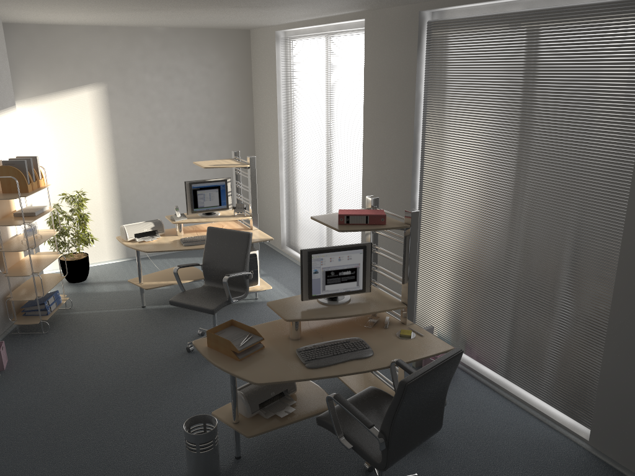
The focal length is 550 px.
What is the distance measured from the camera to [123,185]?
7.24 m

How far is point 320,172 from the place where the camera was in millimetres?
6571

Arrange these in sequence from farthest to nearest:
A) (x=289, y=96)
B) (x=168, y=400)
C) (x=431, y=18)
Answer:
(x=289, y=96) > (x=431, y=18) > (x=168, y=400)

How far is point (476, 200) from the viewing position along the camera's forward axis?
14.4 feet

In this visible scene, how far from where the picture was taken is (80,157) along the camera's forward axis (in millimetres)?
6895

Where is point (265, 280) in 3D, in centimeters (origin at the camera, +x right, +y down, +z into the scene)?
(-63, 52, 674)

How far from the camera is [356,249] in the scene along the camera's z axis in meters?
3.82

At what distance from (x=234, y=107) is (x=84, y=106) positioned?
1.95 meters

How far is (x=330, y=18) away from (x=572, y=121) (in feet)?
10.1

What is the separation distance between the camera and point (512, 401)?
4256 mm

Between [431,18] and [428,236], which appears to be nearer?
[431,18]

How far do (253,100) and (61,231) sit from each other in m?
3.11

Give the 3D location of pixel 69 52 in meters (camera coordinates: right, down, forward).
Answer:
(-2.95, -2.21, 6.54)

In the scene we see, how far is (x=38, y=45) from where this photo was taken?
251 inches

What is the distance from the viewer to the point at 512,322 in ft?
14.0

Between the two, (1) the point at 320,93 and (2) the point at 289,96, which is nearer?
(1) the point at 320,93

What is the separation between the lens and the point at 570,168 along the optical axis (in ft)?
11.9

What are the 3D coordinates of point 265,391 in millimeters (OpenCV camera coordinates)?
(-353, 1033, 3701)

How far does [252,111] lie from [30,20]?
2.96 m

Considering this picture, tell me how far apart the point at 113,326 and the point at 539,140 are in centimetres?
430

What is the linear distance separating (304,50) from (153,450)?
4626 millimetres

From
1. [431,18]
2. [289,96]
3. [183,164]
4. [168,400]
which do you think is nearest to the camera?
[168,400]

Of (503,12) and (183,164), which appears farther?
(183,164)
